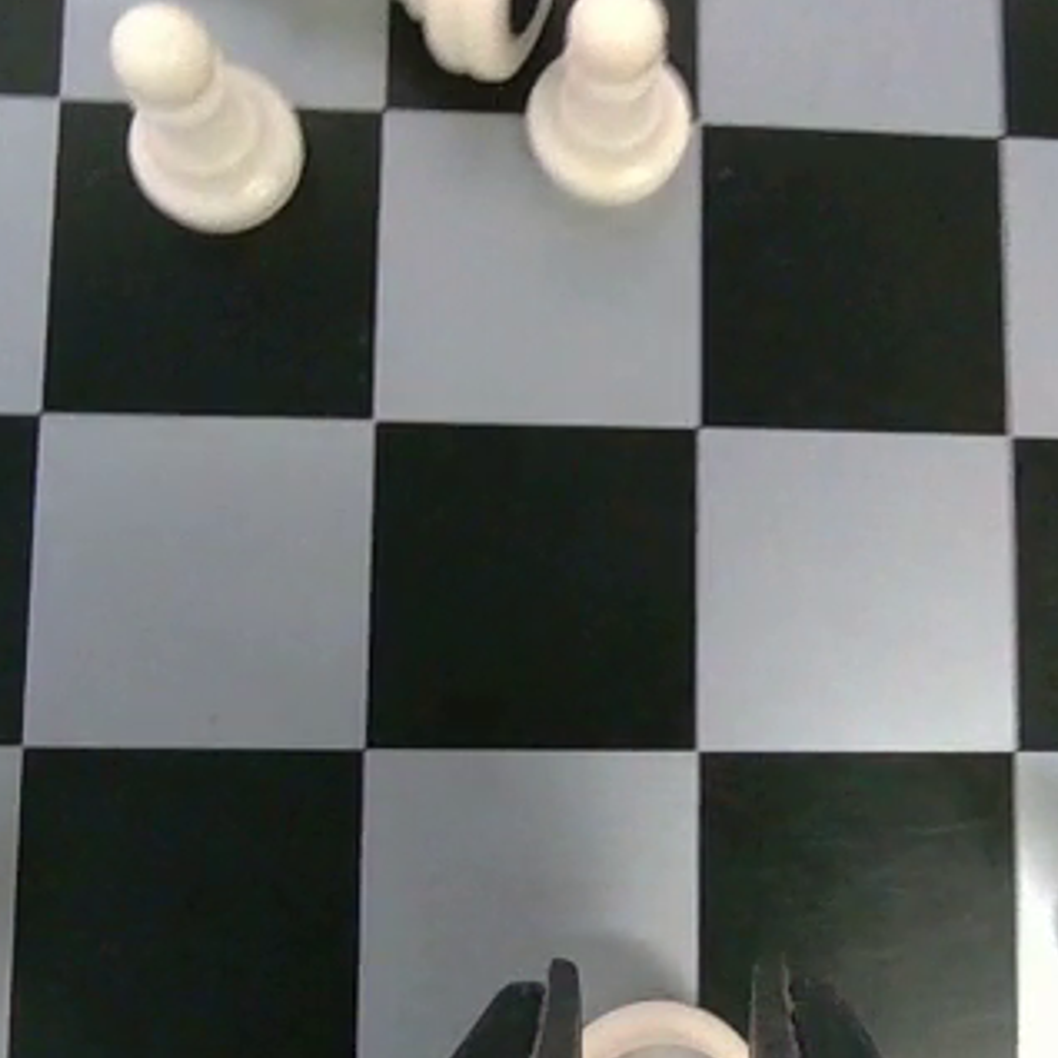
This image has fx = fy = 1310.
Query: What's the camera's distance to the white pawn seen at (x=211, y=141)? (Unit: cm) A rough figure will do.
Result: Close to 12 cm.
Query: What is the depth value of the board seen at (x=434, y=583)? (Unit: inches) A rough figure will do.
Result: Around 5 in.
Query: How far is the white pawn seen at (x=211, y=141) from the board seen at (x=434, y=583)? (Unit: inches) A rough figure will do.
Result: roughly 2 in
